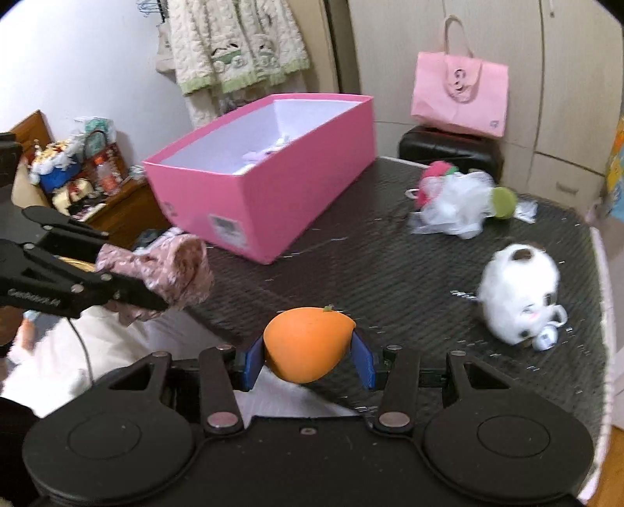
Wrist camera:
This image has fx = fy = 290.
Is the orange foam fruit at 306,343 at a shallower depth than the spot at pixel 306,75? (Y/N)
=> Y.
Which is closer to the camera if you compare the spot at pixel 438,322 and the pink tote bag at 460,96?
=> The spot at pixel 438,322.
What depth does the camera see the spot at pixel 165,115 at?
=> 129.3 cm.
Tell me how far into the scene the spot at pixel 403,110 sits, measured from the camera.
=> 94.6 cm.
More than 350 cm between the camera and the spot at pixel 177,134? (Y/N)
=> N.
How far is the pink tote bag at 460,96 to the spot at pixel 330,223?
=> 75.5 cm.
